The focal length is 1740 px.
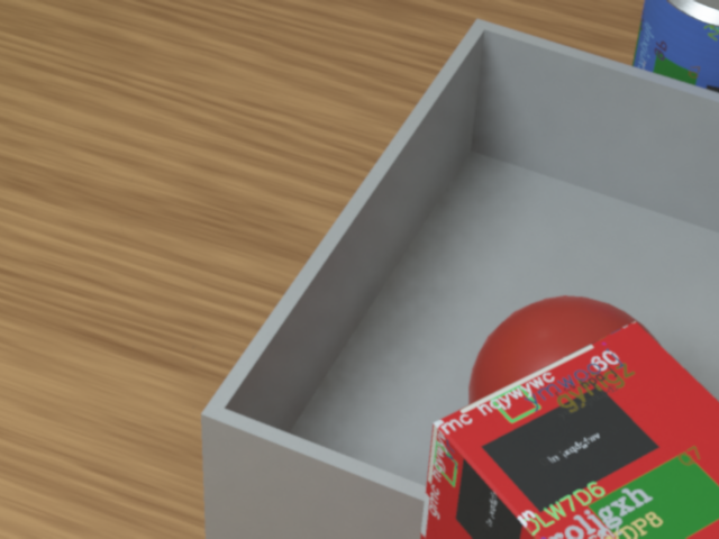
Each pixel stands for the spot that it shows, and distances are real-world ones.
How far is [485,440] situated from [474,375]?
0.206m

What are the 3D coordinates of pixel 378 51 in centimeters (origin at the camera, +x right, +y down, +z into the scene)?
(0.9, -11.1, 88.7)

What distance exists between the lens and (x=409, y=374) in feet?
2.391

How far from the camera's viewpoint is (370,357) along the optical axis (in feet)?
2.410

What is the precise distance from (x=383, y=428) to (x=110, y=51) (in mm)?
278

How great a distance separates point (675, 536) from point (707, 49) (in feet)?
1.173

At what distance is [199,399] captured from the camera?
718 millimetres

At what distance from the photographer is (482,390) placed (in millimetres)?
654

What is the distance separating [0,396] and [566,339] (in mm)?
237

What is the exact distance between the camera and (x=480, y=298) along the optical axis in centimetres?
76.2

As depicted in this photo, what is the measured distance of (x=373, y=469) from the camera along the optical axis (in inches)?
23.66

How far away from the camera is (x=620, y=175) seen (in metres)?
0.801

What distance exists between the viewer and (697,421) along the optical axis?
0.464 meters

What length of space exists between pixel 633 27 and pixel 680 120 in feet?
0.513

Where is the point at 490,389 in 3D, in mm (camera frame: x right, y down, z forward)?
(49, 45, 649)

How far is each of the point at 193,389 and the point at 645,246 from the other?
0.714 ft

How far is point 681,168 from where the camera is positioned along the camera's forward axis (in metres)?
0.783

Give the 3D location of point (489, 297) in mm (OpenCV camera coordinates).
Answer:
(57, 12, 763)
